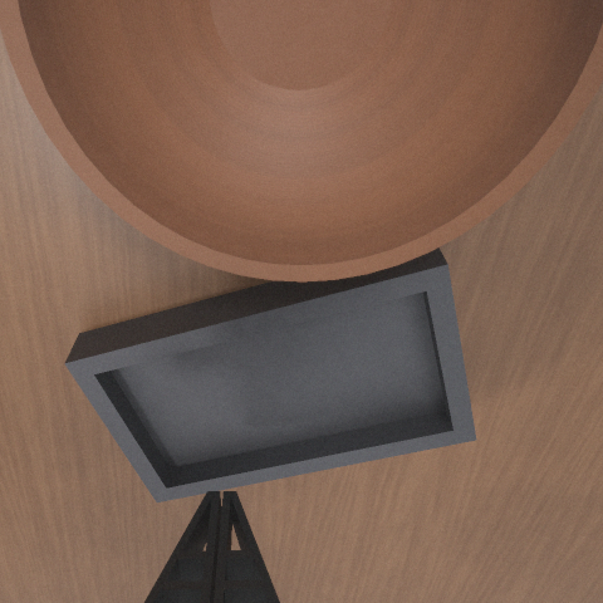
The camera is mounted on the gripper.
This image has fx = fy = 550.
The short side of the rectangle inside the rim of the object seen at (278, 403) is 5.0 cm.
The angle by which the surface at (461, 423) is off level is 0°.
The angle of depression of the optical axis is 57°.
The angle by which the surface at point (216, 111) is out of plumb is 56°.
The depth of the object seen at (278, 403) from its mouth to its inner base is 0.8 cm.
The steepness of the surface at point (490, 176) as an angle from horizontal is 84°.
